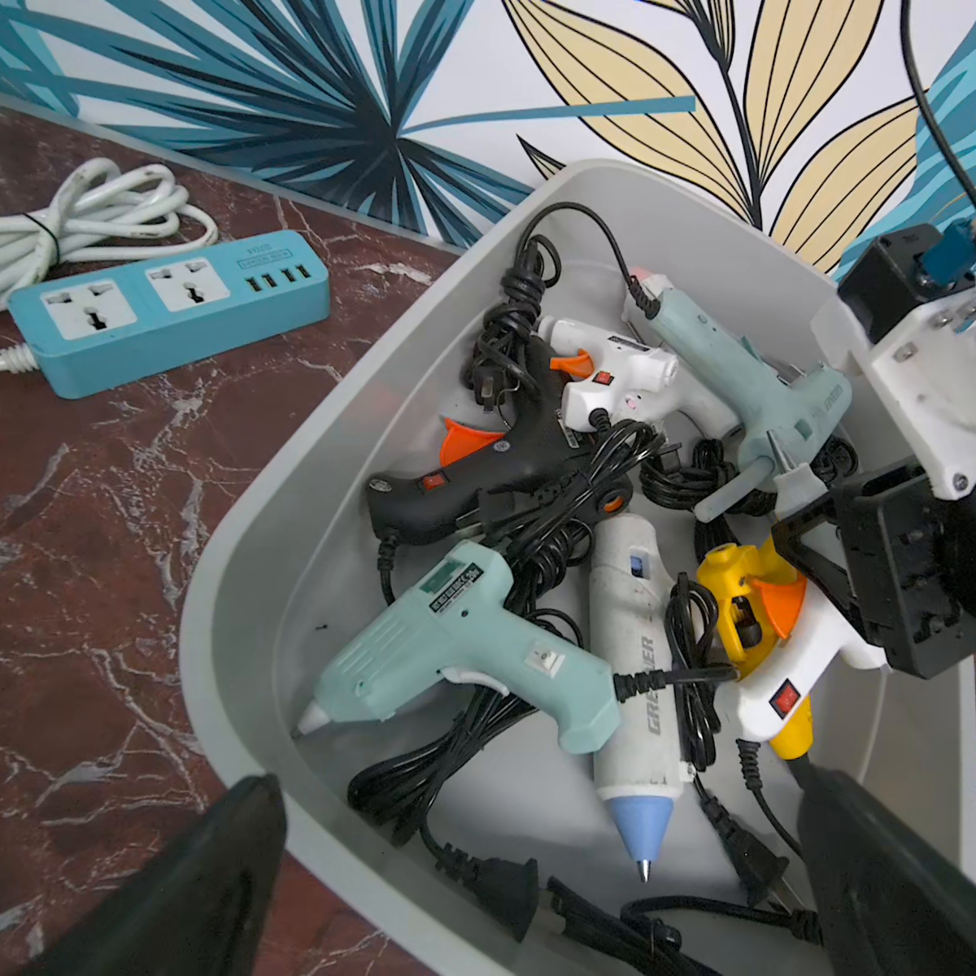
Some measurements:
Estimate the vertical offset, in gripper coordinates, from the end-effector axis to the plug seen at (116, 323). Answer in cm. up: 2.9 centimeters
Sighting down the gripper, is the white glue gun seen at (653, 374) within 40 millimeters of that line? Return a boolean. false
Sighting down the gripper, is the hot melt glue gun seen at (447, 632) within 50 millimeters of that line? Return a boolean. false
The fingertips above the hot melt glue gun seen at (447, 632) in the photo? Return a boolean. false
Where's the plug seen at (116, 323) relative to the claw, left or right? left
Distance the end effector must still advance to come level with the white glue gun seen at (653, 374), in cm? approximately 28.8 centimeters
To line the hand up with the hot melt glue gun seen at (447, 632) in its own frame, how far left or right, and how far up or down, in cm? left: 4.1 centimeters; down: 7.6 centimeters
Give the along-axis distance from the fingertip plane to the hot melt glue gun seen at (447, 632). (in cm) approximately 12.7 centimeters
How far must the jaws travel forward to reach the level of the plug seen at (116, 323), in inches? approximately 9.2 inches
